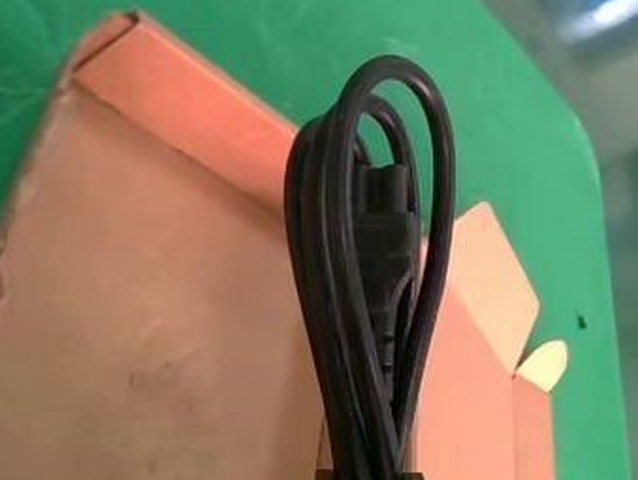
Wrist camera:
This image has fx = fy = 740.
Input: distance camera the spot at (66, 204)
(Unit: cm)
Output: about 29 centimetres
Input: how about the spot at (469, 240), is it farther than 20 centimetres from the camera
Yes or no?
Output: yes
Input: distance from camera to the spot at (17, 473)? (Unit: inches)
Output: about 10 inches
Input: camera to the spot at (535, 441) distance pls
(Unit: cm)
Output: about 49 centimetres
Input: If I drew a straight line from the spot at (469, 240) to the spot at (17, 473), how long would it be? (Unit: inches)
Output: about 10 inches
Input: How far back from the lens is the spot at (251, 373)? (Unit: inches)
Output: about 13 inches
